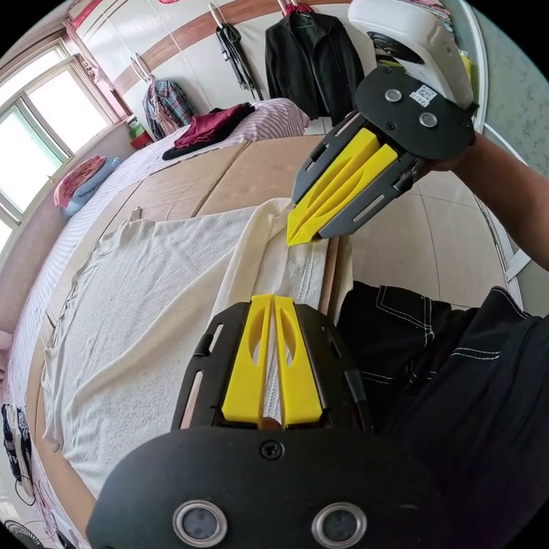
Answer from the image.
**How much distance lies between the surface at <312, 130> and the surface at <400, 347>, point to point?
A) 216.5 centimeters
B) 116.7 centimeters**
A

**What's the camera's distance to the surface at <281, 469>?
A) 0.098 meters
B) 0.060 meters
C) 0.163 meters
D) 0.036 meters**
D

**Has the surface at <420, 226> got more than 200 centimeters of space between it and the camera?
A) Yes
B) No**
B

